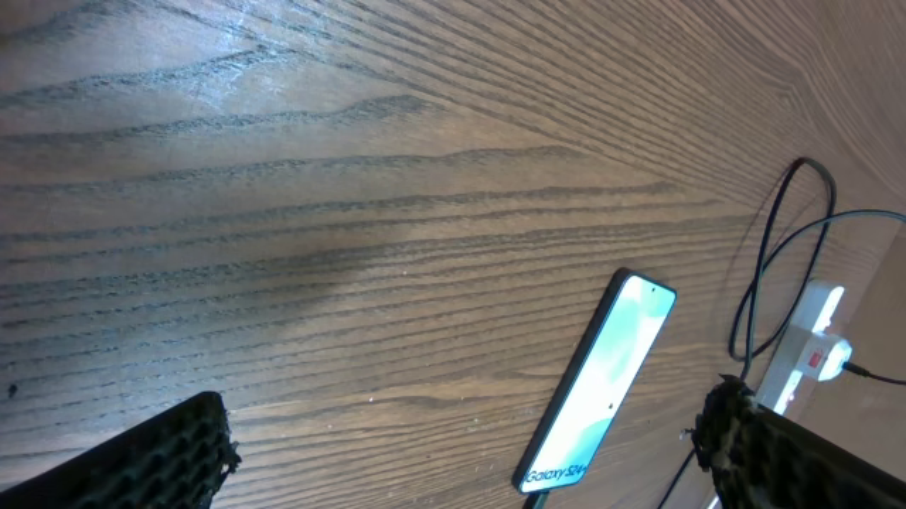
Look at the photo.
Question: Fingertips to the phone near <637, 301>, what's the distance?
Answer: About 0.219 m

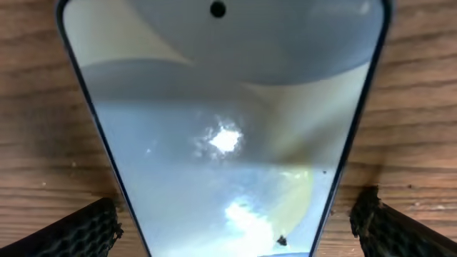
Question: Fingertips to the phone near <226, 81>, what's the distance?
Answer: About 0.057 m

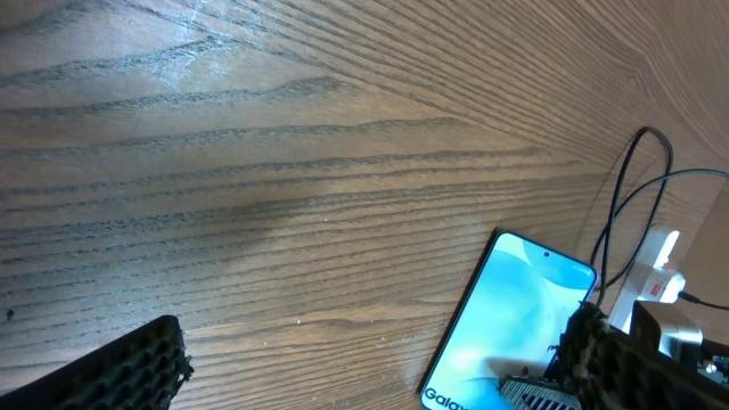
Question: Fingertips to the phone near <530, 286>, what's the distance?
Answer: About 0.227 m

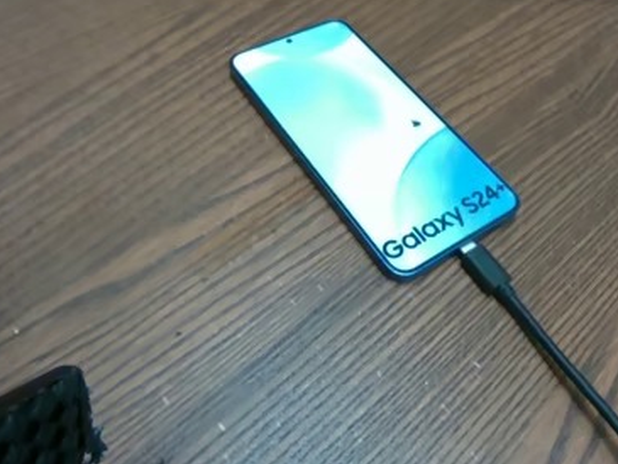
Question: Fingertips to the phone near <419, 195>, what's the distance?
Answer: About 0.163 m

